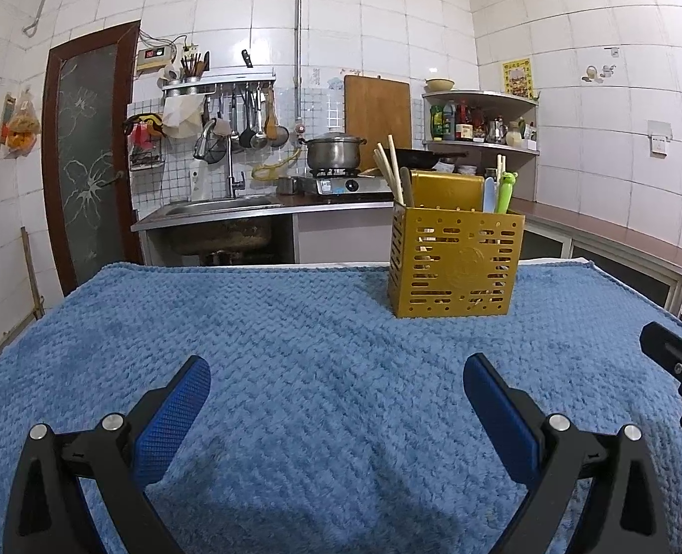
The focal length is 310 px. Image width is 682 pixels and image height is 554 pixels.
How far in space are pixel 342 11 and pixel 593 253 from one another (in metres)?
1.823

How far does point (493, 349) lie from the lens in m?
0.286

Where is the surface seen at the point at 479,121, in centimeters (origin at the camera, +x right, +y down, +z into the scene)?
(89.0, -98.1, 163.9)

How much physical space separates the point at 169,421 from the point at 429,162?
1.532m

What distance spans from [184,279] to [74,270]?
1.651 metres

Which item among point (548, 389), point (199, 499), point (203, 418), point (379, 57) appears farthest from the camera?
point (379, 57)

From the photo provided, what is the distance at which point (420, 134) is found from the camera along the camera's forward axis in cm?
177.5

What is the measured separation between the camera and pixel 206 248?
111.4 cm

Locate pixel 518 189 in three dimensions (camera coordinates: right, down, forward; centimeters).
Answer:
(115.8, -56.2, 171.1)

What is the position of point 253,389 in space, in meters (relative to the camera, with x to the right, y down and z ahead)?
(-0.073, 0.093, 0.236)

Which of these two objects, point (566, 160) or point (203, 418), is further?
point (566, 160)

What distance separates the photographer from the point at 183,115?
1170 millimetres

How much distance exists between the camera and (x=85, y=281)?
141.0 centimetres

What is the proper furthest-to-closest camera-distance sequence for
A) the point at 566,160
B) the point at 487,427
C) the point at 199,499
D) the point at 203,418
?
the point at 566,160, the point at 203,418, the point at 199,499, the point at 487,427

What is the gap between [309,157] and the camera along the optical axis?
131.2 cm

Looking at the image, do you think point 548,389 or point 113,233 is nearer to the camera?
point 548,389

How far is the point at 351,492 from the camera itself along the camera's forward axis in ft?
0.493

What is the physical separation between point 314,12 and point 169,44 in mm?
843

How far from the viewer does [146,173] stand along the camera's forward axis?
1.334m

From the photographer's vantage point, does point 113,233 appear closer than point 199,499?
No

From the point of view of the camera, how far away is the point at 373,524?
0.129 meters

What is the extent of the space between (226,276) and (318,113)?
55.18 inches

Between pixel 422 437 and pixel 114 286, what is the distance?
0.490 metres
